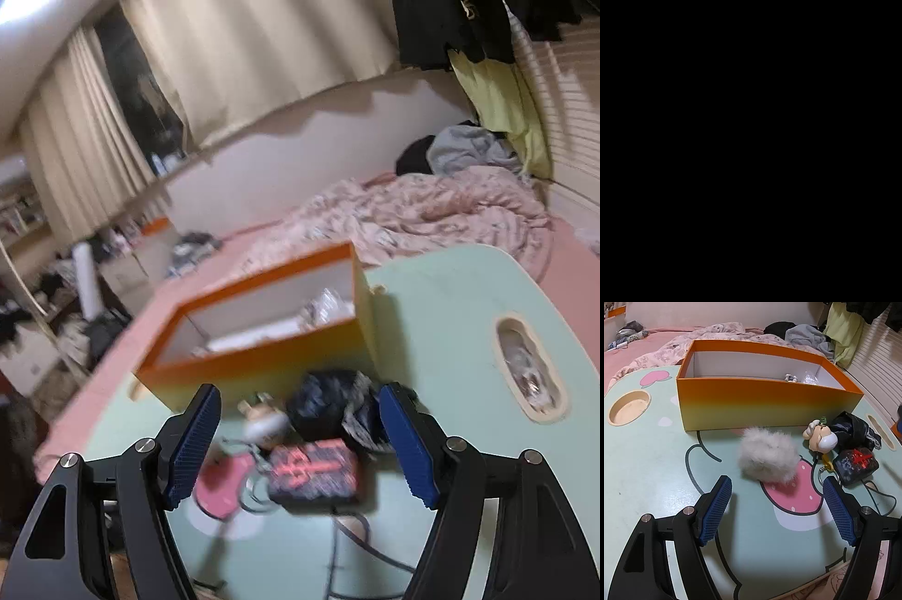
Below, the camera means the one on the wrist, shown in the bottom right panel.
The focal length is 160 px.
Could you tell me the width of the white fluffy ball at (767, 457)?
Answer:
53 millimetres
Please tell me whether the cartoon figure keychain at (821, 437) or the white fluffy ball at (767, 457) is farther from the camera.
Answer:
The cartoon figure keychain
